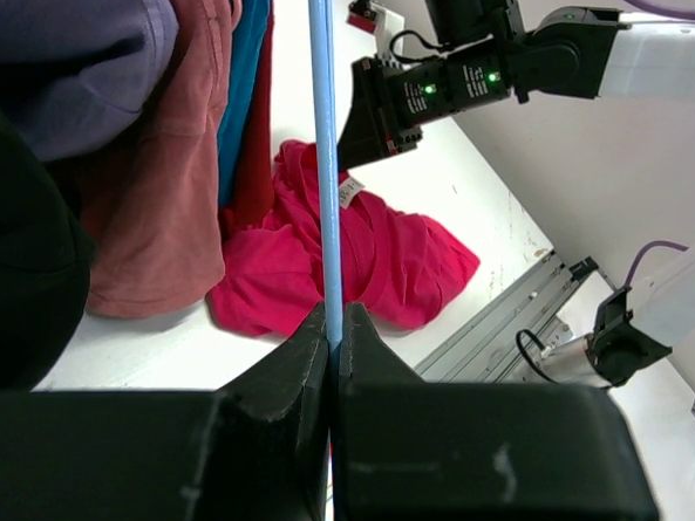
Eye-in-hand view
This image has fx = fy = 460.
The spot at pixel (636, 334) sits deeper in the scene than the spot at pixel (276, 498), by 16in.
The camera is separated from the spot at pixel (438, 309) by 22in.
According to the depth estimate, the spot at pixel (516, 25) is 15in from the camera.
